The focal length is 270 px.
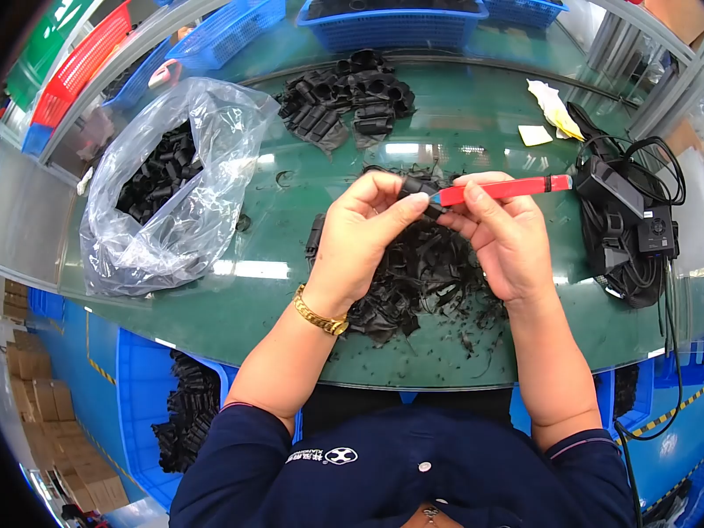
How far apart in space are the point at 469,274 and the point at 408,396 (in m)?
0.336

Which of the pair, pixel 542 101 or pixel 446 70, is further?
pixel 446 70

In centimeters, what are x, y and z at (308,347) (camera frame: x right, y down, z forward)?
(-4.4, 8.4, 26.0)

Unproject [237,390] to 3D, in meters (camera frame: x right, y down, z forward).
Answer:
(-0.144, 0.155, 0.287)

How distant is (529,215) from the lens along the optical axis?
0.648ft

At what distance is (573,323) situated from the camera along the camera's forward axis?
0.933 ft

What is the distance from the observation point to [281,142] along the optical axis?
49.9cm

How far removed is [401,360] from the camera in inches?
12.77

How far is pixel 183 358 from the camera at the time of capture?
729 mm

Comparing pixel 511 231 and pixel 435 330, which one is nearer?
pixel 511 231

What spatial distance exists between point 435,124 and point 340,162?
0.532 meters

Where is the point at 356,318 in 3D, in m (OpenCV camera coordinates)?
(0.005, 0.067, 0.326)

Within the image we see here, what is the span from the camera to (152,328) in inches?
16.83

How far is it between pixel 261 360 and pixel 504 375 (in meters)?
0.297

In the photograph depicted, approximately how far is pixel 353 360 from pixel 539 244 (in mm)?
257

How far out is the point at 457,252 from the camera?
1.060ft

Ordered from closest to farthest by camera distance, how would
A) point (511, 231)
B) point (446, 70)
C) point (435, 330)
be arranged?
1. point (511, 231)
2. point (435, 330)
3. point (446, 70)

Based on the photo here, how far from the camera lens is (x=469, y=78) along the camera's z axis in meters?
0.503

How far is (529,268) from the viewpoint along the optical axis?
188 millimetres

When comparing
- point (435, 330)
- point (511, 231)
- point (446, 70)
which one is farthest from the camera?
point (446, 70)

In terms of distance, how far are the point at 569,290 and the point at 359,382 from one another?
0.322m

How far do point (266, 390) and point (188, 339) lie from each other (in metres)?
0.246

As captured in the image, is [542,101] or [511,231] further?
[542,101]
